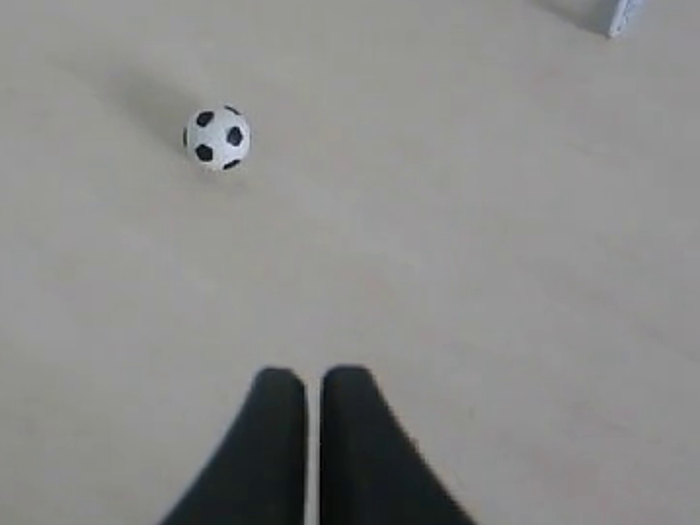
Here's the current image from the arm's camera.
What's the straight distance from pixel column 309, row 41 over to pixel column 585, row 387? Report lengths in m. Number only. 0.248
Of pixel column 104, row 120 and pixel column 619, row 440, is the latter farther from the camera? No.
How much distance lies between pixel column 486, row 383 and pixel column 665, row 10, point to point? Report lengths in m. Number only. 0.250
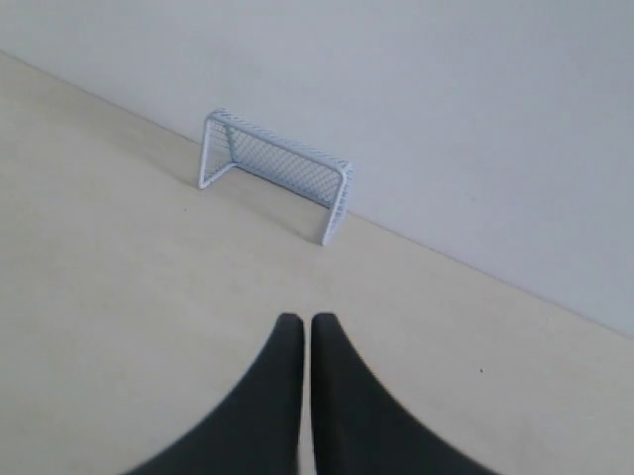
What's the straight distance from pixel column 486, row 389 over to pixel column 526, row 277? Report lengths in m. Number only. 0.193
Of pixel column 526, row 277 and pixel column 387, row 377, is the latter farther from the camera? No.
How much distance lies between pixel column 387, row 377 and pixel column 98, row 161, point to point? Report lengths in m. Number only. 0.486
